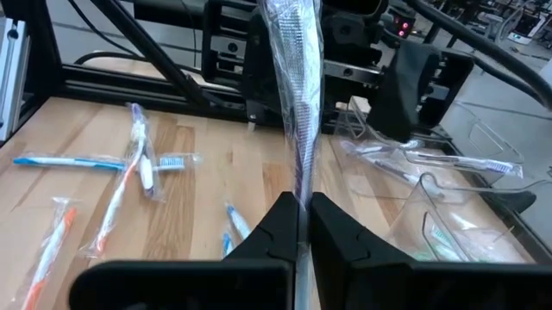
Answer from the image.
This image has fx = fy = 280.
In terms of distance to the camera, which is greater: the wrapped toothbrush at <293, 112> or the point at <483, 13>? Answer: point at <483, 13>
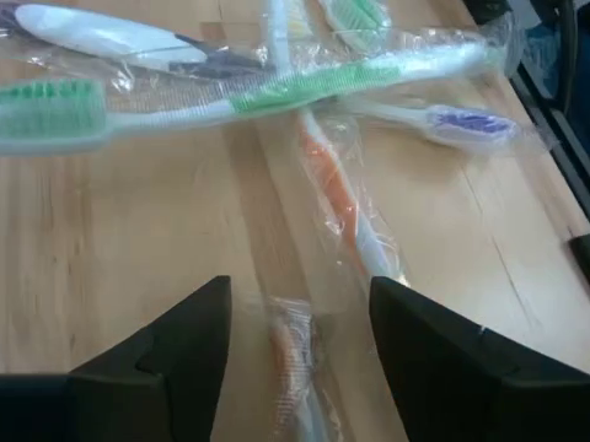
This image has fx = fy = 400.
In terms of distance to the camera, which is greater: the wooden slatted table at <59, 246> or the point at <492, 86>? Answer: point at <492, 86>
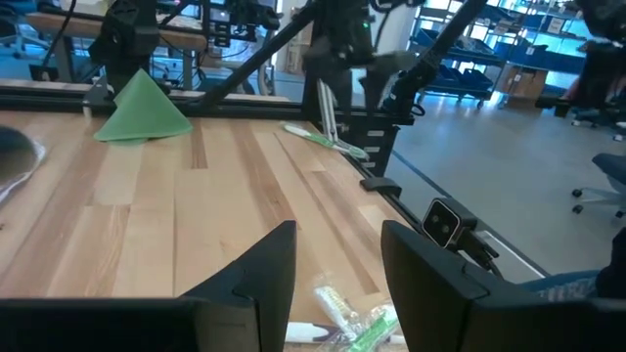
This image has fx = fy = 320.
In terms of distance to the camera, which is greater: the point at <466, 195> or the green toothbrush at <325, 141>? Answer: point at <466, 195>
